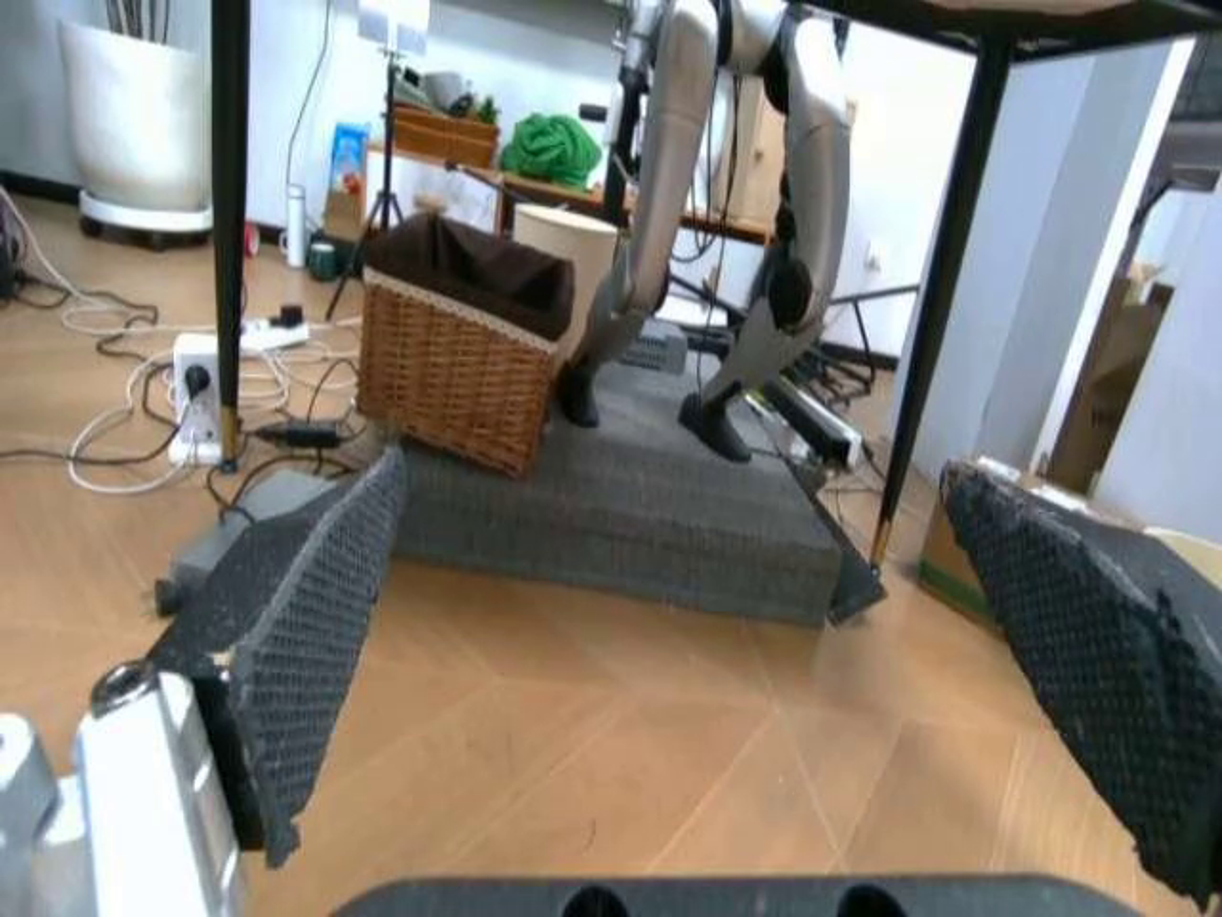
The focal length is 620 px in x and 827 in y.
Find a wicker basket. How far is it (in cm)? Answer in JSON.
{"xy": [451, 373], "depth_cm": 97.7}
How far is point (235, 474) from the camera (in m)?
1.094
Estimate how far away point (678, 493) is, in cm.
109.5
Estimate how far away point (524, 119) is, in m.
2.282
